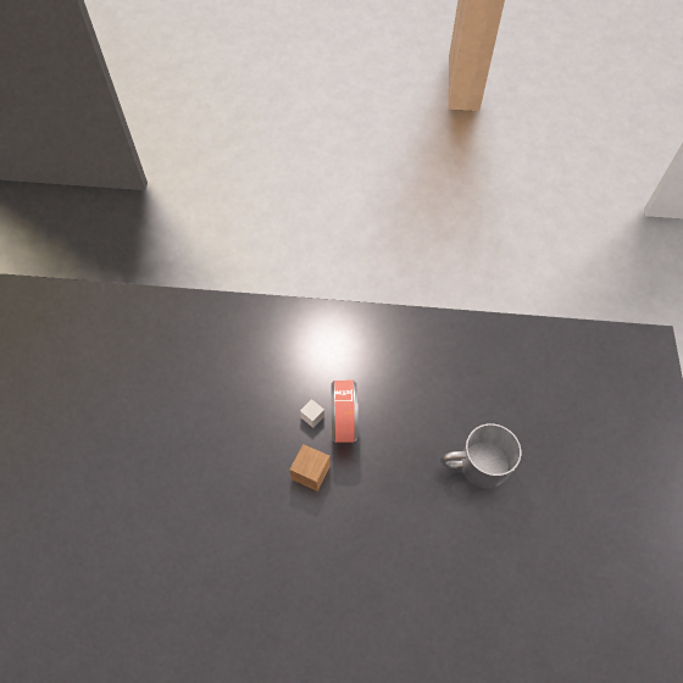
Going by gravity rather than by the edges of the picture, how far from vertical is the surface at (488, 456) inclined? About 90 deg.
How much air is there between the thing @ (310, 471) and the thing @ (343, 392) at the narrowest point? About 0.02m.
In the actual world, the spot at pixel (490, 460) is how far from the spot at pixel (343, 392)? About 0.23m.
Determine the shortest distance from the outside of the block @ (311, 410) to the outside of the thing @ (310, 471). About 0.04m.
